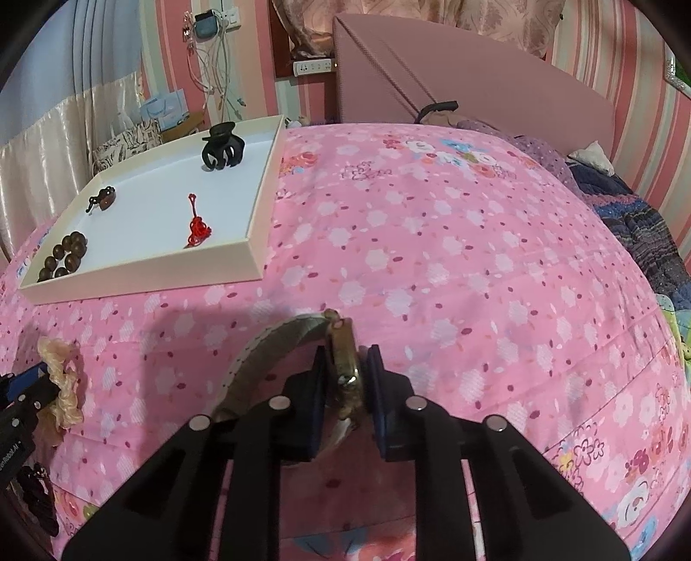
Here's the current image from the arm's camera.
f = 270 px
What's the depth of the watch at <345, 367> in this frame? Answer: 93 millimeters
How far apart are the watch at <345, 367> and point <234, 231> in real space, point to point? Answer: 149 millimeters
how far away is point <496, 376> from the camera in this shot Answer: 115 millimeters
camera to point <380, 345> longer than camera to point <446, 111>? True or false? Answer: false
